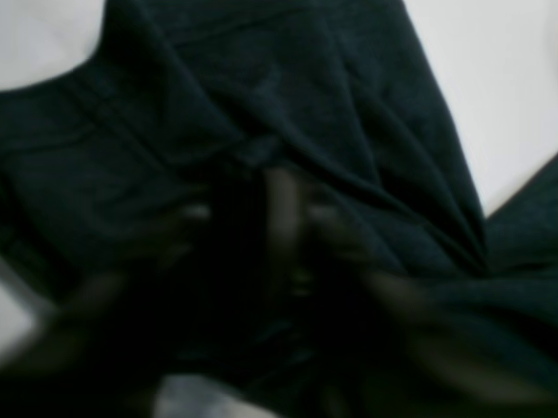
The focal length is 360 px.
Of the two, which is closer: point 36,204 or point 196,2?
point 36,204

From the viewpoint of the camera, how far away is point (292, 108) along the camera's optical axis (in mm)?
133

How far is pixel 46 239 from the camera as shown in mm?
103

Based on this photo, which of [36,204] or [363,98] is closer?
[36,204]

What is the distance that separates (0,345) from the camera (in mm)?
110

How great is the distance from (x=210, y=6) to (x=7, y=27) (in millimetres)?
72

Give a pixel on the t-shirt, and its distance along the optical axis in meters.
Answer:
[279, 73], 0.133 meters

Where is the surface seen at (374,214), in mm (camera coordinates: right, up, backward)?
(36, -2, -139)

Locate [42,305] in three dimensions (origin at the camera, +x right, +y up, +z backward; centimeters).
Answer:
(-7.9, -3.2, -11.1)

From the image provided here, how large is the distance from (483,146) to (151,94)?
145mm

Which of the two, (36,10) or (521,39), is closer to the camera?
(36,10)

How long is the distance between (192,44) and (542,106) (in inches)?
6.53

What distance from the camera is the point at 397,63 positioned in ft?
0.487

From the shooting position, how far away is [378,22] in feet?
0.485

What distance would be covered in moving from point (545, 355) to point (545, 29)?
0.153 meters

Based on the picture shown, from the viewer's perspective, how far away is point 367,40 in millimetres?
147

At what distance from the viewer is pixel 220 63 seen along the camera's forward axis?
0.127 m

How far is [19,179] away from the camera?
0.102 meters
